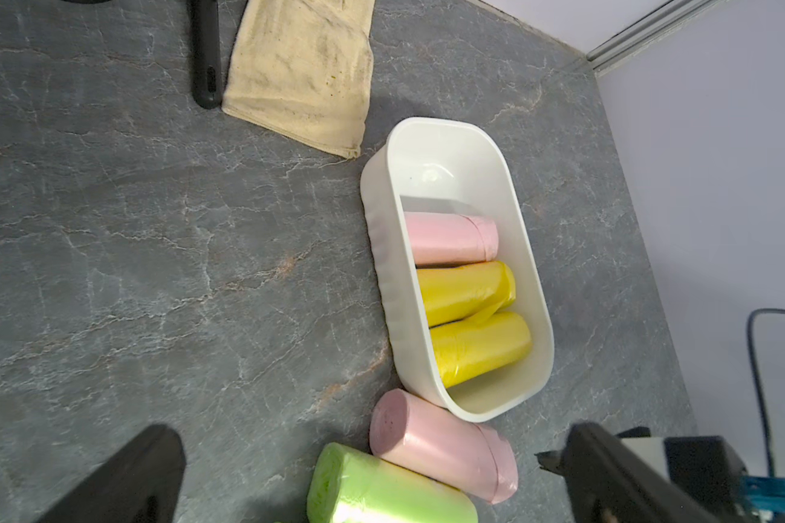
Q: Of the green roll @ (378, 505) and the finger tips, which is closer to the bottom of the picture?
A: The green roll @ (378, 505).
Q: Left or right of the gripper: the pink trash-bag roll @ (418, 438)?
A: Right.
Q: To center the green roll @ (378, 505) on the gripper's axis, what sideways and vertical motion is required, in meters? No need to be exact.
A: Right: 0.01 m and down: 0.20 m.
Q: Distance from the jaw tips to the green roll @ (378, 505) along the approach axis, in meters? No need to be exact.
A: 0.10 m.
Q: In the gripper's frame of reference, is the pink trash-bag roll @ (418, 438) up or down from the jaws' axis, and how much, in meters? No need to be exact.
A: Down: 0.18 m.
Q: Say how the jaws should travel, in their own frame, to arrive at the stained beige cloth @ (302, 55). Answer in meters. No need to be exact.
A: Left: 0.06 m, up: 0.04 m and forward: 0.35 m.
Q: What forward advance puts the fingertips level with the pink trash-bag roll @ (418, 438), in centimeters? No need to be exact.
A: 14 cm.
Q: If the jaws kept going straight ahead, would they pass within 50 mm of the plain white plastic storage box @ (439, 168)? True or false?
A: False.
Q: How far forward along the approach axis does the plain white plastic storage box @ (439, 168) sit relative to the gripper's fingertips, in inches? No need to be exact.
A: 15 in.
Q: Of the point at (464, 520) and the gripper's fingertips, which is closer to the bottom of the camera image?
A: The point at (464, 520).
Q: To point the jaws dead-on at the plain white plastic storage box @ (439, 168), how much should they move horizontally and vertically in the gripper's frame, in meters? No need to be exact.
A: Right: 0.09 m and down: 0.08 m.
